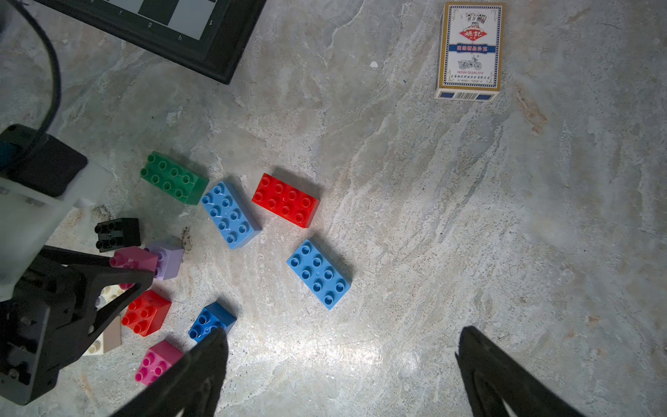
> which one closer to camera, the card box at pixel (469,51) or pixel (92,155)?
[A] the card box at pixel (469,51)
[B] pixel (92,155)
[A] the card box at pixel (469,51)
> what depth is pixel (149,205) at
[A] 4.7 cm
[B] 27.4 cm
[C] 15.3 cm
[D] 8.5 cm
[B] 27.4 cm
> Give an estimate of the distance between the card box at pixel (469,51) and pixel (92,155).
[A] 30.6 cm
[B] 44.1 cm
[B] 44.1 cm
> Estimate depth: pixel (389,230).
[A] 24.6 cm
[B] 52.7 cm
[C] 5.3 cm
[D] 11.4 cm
[A] 24.6 cm
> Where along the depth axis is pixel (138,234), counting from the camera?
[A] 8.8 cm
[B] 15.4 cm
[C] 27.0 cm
[C] 27.0 cm
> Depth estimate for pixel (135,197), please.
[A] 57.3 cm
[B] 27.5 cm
[B] 27.5 cm
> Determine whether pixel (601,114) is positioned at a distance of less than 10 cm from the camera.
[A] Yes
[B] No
[B] No
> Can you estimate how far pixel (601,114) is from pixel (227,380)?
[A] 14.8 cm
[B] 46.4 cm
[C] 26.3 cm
[B] 46.4 cm
